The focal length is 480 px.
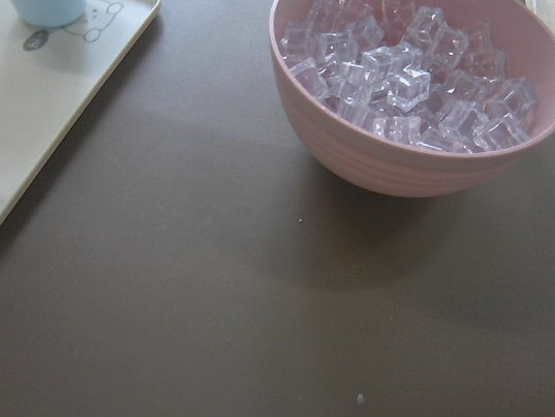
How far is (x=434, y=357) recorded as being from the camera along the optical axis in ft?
0.989

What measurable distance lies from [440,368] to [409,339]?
0.082 feet

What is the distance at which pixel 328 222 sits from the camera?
1.139ft

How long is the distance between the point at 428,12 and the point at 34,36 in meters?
0.328

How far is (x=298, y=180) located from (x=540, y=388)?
0.696ft

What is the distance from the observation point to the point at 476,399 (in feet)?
0.952

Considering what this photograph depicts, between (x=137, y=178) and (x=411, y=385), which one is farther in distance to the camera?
(x=137, y=178)

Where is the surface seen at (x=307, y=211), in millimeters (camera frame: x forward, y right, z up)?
(350, 22, -2)

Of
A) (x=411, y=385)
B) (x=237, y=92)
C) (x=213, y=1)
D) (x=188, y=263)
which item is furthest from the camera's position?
(x=213, y=1)

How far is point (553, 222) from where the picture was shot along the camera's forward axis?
37.3 centimetres

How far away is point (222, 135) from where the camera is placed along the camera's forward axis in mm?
379

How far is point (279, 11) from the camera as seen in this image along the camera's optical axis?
322mm

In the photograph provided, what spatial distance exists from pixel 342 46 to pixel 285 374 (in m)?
0.232

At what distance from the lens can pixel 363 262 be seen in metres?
0.333

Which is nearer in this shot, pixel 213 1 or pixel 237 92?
pixel 237 92

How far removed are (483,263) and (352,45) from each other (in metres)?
0.186

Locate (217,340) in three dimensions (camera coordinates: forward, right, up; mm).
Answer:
(291, -36, -80)

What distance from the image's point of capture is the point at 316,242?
337 millimetres

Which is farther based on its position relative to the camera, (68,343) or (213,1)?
(213,1)

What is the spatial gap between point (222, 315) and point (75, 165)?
15.4 cm

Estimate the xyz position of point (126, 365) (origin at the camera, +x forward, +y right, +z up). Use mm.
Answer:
(278, -86, -90)

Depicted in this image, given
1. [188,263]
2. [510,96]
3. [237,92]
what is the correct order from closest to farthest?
[188,263] → [510,96] → [237,92]

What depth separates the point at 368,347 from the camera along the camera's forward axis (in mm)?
300
